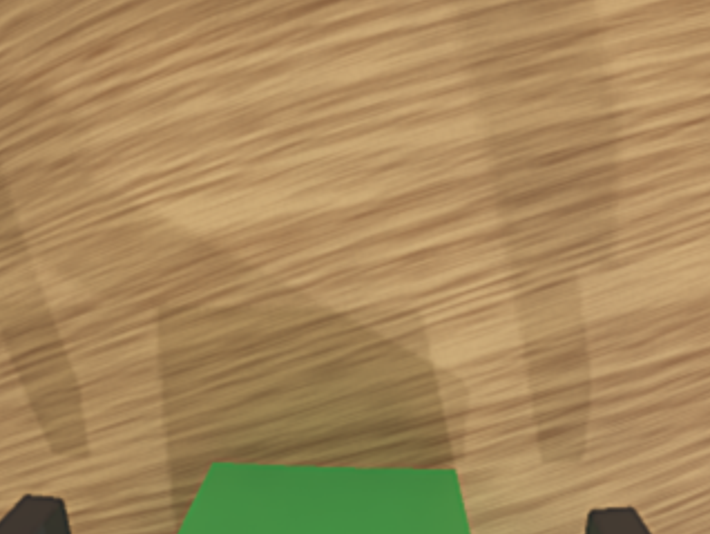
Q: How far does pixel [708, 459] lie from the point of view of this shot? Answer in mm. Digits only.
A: 123
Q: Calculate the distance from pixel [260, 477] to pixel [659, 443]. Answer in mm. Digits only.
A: 79
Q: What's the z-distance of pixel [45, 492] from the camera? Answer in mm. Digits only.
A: 129
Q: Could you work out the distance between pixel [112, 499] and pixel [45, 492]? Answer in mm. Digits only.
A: 16
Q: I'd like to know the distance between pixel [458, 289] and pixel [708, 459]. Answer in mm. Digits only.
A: 65
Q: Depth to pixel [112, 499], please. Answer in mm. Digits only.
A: 129
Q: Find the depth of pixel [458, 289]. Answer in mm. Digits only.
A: 119
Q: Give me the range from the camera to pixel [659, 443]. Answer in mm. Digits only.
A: 123
